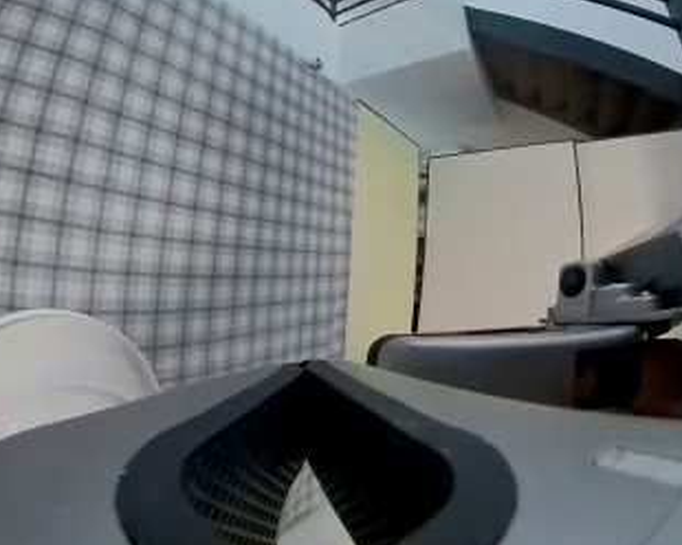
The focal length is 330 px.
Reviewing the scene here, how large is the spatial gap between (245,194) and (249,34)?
48.2 centimetres

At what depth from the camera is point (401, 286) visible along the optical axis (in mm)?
1721

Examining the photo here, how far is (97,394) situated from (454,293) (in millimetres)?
1775

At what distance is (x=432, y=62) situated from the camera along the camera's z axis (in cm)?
196.9

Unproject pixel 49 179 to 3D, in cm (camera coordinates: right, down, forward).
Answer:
(-51.1, -14.0, 43.4)

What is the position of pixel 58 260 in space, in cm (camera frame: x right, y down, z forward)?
(-50.0, 0.4, 47.4)

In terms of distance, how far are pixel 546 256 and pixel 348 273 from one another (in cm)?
111.0

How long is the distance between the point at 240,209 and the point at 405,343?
0.790 meters

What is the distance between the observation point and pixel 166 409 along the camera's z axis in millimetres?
79

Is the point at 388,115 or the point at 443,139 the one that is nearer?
the point at 388,115

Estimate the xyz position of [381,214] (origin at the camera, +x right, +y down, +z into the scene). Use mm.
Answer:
(187, -258, 1492)

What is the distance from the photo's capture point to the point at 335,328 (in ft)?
4.140

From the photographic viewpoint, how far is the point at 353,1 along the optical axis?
2.319 m

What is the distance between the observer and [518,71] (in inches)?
89.31

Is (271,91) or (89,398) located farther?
(271,91)

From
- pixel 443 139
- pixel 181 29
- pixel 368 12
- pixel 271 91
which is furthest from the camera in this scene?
pixel 443 139

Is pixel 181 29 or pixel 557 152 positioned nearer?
pixel 181 29

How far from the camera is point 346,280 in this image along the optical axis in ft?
4.228

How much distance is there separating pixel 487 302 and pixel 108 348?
177.5 cm

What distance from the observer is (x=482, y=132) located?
3016mm

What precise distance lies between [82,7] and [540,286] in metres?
2.097

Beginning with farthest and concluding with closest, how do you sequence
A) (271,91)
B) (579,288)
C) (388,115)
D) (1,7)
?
(388,115)
(271,91)
(1,7)
(579,288)

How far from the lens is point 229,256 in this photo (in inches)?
32.24
